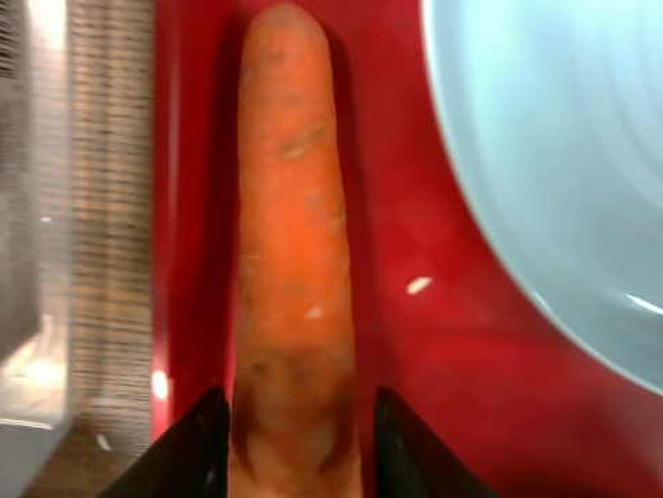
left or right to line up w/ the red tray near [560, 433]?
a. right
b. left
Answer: a
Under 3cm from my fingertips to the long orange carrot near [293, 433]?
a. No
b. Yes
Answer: b
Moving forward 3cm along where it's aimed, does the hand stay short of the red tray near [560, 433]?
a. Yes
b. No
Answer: b
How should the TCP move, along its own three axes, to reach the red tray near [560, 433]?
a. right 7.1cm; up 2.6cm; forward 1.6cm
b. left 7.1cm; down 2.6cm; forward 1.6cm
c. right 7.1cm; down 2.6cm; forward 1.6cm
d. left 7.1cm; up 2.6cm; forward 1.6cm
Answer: c
